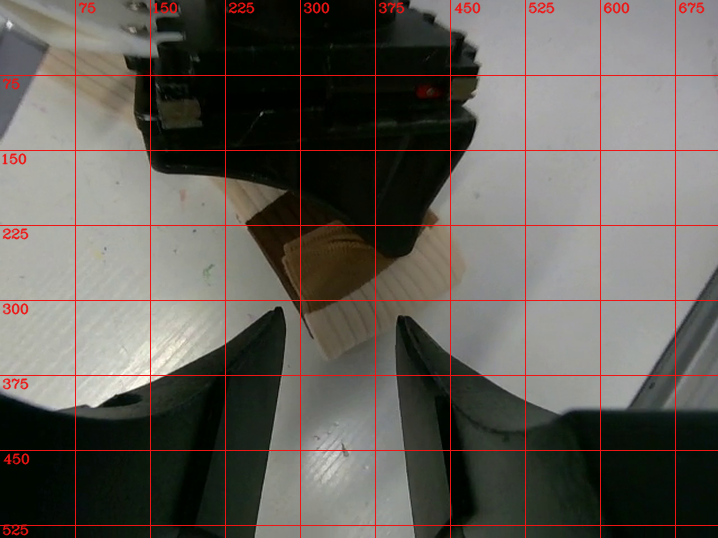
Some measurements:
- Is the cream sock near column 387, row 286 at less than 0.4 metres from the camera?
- yes
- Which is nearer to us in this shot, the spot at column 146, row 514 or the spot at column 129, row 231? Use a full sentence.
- Of the spot at column 146, row 514 and the spot at column 129, row 231, the one in front from the camera's view is the spot at column 146, row 514.
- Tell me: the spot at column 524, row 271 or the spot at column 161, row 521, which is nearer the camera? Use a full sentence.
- Looking at the spot at column 524, row 271 and the spot at column 161, row 521, the camera sits closer to the spot at column 161, row 521.
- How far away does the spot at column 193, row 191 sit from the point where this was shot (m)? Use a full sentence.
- The image puts the spot at column 193, row 191 at a depth of 0.215 metres.
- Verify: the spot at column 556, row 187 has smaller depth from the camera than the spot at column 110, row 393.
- no
